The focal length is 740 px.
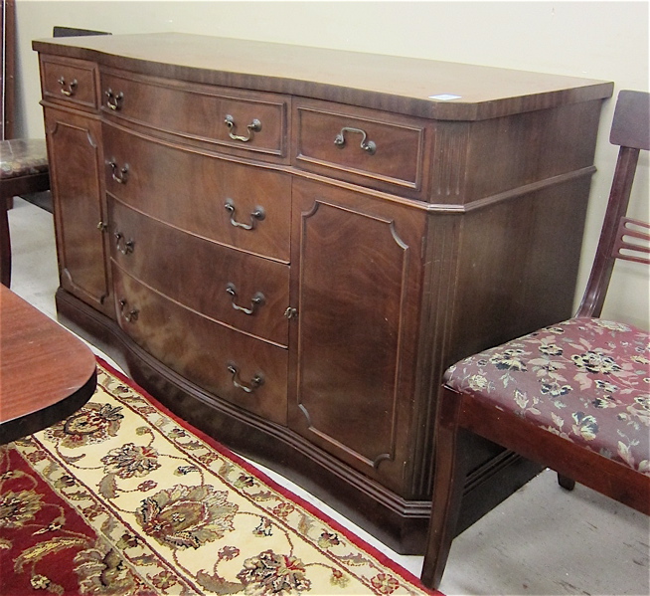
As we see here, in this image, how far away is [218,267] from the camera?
5.86ft

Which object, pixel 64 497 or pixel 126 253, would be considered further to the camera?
pixel 126 253

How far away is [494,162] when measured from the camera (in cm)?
137

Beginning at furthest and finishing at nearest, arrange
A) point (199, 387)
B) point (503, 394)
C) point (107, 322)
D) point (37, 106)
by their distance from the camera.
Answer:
point (37, 106) → point (107, 322) → point (199, 387) → point (503, 394)

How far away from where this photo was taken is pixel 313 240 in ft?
5.09

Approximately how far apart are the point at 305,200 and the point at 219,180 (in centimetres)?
27

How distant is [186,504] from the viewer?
5.55 feet

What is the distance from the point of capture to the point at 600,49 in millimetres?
1604

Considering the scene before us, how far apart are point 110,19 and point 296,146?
6.24 feet

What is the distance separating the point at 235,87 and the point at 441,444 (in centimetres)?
86

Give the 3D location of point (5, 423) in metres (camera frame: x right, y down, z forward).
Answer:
(-0.40, 0.16, 0.92)

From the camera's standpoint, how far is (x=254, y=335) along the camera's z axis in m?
1.76

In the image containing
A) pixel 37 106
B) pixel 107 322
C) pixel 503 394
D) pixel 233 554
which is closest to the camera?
pixel 503 394

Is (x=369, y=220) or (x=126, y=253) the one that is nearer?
(x=369, y=220)

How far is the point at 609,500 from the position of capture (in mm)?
1785

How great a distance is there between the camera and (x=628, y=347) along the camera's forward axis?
53.9 inches

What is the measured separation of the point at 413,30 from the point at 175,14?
111cm

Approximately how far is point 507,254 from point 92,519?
1.07 m

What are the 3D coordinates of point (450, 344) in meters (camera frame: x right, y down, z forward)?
(0.25, 0.09, 1.44)

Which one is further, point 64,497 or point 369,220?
point 64,497

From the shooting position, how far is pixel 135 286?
2.13 m

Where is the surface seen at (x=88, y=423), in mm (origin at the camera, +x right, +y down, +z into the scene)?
(-644, 342, 2006)

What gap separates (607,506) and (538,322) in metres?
0.48
